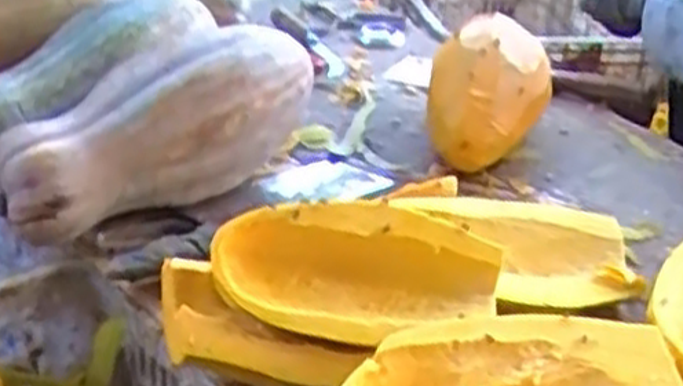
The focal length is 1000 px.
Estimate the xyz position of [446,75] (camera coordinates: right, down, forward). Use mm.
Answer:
(107, -119, 1018)

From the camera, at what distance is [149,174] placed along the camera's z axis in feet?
2.563

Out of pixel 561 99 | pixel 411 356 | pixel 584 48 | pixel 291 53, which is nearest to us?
pixel 411 356

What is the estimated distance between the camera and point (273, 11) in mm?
1293

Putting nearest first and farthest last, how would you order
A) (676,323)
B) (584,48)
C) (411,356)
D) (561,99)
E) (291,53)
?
(411,356)
(676,323)
(291,53)
(561,99)
(584,48)

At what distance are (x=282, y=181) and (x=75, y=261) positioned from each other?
0.223 metres

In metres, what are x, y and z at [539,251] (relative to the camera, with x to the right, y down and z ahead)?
(0.151, 0.045, 0.767)

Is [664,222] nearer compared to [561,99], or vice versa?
[664,222]

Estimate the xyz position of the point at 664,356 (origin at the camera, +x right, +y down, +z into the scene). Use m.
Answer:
(0.214, 0.108, 0.666)

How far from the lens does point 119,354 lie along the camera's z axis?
0.814 m

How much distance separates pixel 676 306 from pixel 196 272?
36.7cm

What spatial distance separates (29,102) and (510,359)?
46.8 cm

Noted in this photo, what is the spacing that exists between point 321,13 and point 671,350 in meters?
0.721

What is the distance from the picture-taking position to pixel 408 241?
2.242 feet

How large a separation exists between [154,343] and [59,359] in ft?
0.508

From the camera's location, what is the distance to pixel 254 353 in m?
0.633

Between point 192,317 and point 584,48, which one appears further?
point 584,48

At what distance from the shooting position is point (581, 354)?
0.651 m

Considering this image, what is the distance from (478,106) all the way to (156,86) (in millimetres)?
292

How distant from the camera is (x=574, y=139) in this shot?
1049 mm

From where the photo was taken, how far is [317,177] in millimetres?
936

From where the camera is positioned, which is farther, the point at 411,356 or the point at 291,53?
the point at 291,53

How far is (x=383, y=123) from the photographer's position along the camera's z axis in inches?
41.50
